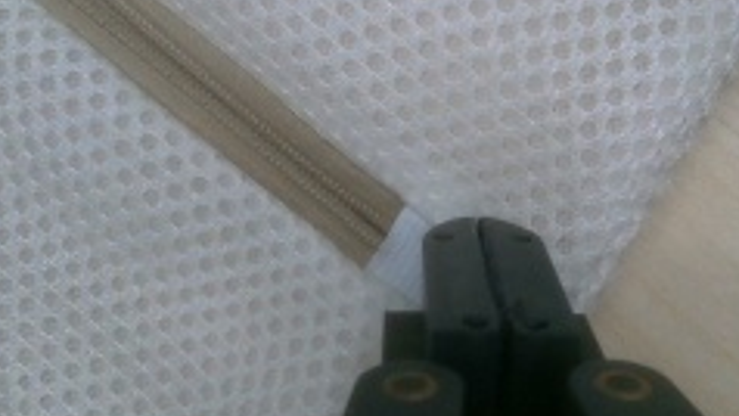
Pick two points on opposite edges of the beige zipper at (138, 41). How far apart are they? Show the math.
True size ≈ 1.1 cm
Opposite edges: (119, 66), (165, 8)
Size in the image = √((165 - 119)² + (66 - 8)²) = 74 px
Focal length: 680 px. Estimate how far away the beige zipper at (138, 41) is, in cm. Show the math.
Depth = focal length · true size / size in the image = 680 · 1.1 / 74 = 10.1 cm
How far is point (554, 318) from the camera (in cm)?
7.2
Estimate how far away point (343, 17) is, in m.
0.10
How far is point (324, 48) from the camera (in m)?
0.10
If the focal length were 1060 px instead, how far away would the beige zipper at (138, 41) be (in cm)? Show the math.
Depth = focal length · true size / size in the image = 1060 · 1.1 / 74 = 15.8 cm
